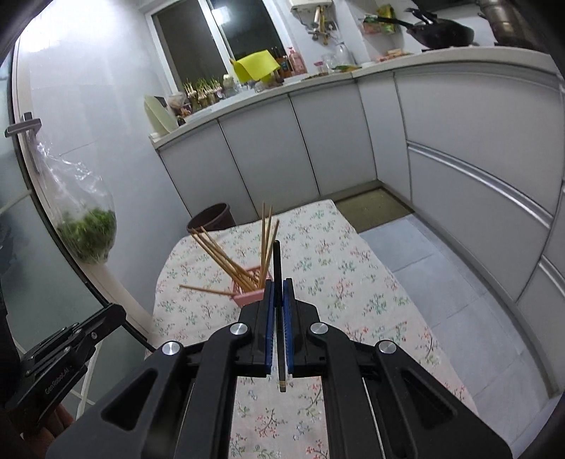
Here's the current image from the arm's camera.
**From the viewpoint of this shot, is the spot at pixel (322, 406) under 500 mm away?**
Yes.

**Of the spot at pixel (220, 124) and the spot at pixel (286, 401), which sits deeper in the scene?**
That would be the spot at pixel (220, 124).

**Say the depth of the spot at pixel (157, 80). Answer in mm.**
1127 mm.

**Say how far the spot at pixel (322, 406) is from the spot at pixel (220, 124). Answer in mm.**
Roughly 1182 mm.

